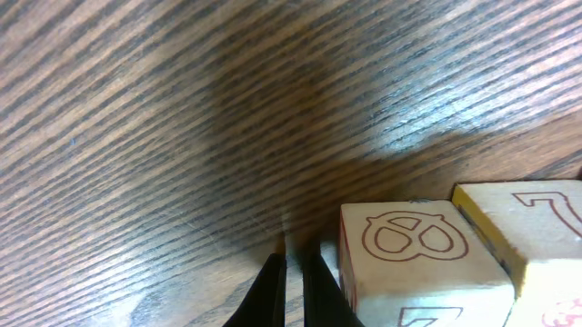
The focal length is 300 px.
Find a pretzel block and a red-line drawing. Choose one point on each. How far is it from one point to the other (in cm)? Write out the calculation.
Pretzel block: at (423, 278), depth ~ 6.0 cm
Red-line drawing: at (391, 221), depth ~ 7.6 cm
Gap in the image plane ~ 0.9 cm
Depth gap = 7.6 - 6.0 = 1.6 cm
Total distance = sqrt(gap in the image plane**2 + depth gap**2) = sqrt(0.9**2 + 1.6**2) = 1.8 cm
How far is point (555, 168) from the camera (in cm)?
7.5
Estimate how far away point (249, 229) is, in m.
0.09
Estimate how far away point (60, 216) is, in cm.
9.2
